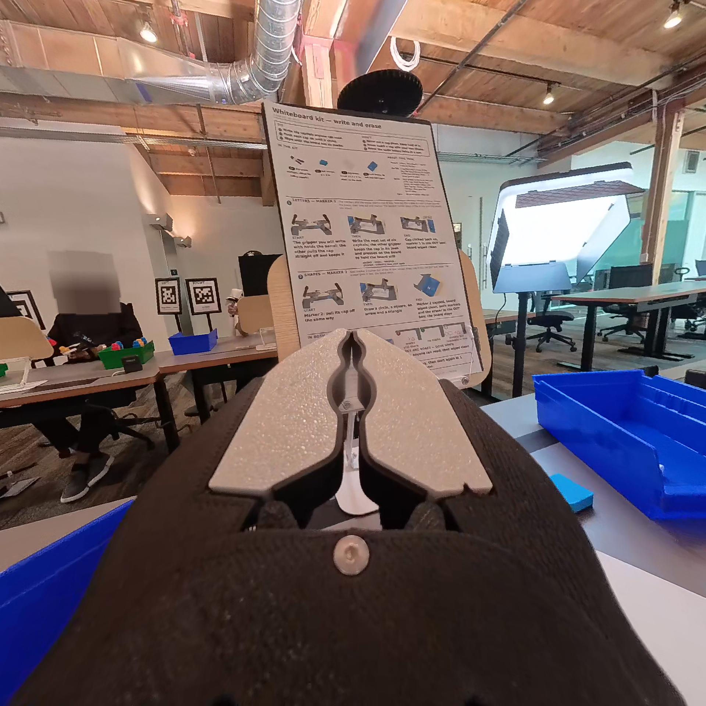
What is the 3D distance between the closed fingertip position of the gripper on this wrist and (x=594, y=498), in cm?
47.7

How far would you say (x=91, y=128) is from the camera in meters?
3.431

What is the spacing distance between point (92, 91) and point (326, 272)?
3.300 m

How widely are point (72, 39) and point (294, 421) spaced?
3.520m

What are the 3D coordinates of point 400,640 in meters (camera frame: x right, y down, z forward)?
(0.007, 0.040, 0.041)

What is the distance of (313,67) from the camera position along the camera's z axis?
7.662 ft

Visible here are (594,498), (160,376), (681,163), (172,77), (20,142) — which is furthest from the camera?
(681,163)

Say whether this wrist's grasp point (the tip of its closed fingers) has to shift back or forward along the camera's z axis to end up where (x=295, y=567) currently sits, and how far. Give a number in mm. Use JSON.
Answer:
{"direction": "back", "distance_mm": 96}

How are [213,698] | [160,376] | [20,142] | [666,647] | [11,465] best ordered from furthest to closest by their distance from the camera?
[20,142] → [11,465] → [160,376] → [666,647] → [213,698]

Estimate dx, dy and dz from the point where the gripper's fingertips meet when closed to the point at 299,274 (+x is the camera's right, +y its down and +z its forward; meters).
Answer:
(-0.074, -0.100, 0.267)

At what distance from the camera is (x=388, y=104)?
1.418 meters

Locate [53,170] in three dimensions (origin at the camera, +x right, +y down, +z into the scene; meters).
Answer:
(-3.418, -2.082, 3.384)

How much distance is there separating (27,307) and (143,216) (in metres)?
2.081

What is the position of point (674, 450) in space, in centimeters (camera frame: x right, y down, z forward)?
(54.0, 16.4, 49.7)

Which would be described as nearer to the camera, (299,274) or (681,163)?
(299,274)

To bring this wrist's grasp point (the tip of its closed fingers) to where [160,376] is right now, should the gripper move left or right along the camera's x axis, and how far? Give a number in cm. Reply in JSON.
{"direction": "left", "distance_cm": 96.7}

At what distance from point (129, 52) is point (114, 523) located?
3.312m

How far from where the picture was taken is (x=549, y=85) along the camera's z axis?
3932 mm

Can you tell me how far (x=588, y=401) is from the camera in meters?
0.609

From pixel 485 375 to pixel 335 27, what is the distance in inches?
117.63

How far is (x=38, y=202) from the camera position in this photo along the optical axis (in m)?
3.394

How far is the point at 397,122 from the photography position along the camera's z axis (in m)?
0.497

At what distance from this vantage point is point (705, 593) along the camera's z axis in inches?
11.18

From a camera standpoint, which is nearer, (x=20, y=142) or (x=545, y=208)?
(x=545, y=208)

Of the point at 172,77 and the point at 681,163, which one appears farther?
the point at 681,163

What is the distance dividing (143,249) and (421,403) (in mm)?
4758

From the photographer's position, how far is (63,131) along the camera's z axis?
3218mm
